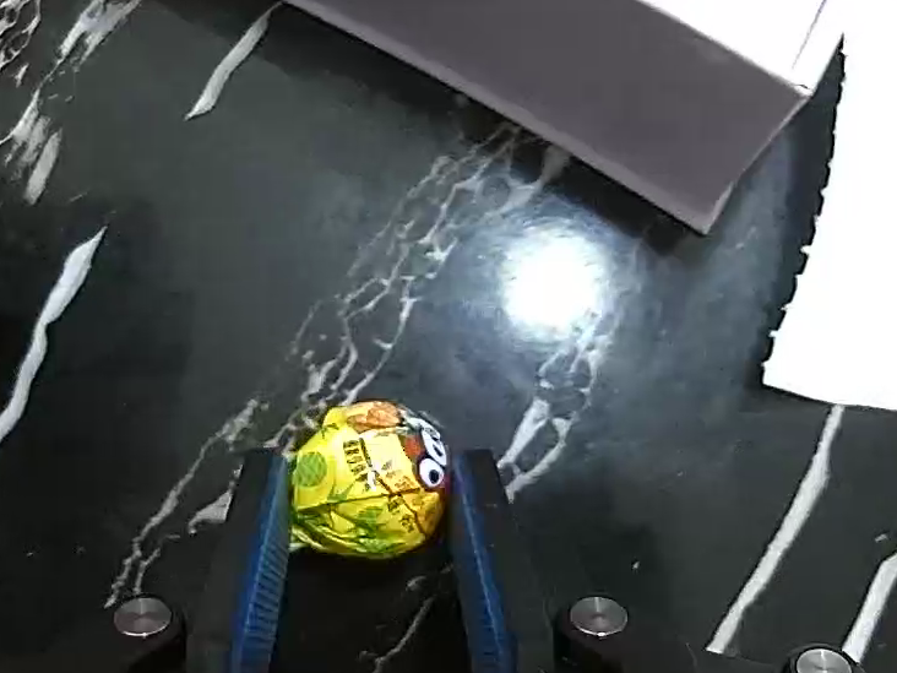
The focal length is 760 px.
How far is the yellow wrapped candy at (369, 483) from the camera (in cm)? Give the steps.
Actual size ≈ 2.5 cm
Edges: (369, 401), (369, 559)
Apparent size = 559 - 401 = 158 px
Distance = focal length · actual size / apparent size = 760 · 2.5 / 158 = 12.0 cm
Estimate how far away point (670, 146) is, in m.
0.12
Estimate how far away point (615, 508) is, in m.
0.13
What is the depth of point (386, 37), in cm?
14.9
